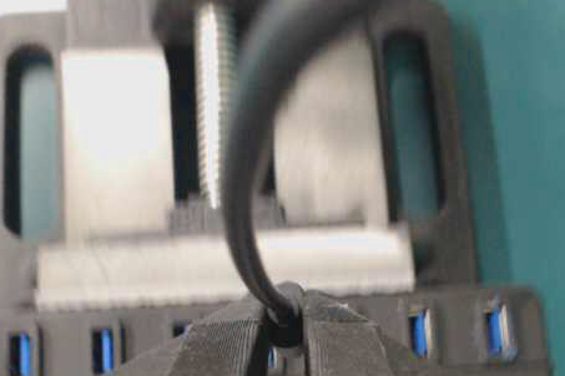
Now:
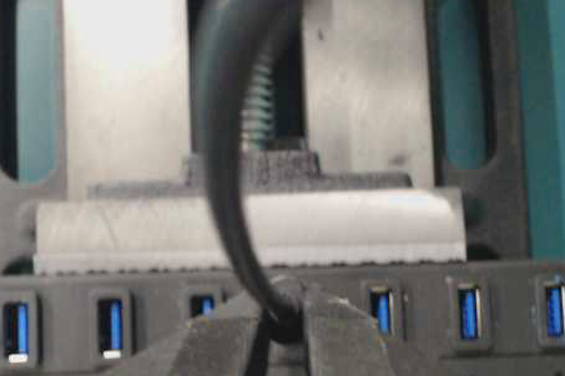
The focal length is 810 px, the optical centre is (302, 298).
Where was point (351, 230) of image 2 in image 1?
[313, 266]
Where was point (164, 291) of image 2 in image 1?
[150, 322]
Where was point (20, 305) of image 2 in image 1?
[23, 335]
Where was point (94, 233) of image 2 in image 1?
[89, 272]
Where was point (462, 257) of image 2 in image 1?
[410, 288]
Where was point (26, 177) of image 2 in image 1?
[28, 235]
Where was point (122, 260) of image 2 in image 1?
[114, 297]
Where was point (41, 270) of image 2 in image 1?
[42, 307]
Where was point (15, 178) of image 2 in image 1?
[19, 235]
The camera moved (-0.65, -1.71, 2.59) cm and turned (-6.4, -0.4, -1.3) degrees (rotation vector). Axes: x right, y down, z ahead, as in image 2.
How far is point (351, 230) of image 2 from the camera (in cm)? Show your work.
Match in image 1: (313, 266)
Lens distortion: small
Corrected for the turn = (313, 266) rotated by (6.4, 0.4, 1.3) degrees = (321, 175)
Shift in y = 175 - 230 = -55 px
Pixels from centre = 175 - 298 = -123 px
Depth = (focal length × move down - pixels from centre × move ahead) / shift = (810 × (-1.71) - (-123) × 2.59) / (-55) = (-1385.1 - (-318.57)) / (-55) = -1066.53 / (-55) = 19.4 cm
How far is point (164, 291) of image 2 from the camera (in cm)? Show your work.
Match in image 1: (150, 322)
Lens distortion: small
Corrected for the turn = (150, 322) rotated by (6.4, 0.4, 1.3) degrees = (156, 228)
Shift in y = 228 - 291 = -63 px
Pixels from centre = 228 - 298 = -70 px
Depth = (focal length × move down - pixels from centre × move ahead) / shift = (810 × (-1.71) - (-70) × 2.59) / (-63) = (-1385.1 - (-181.3)) / (-63) = -1203.8 / (-63) = 19.1 cm
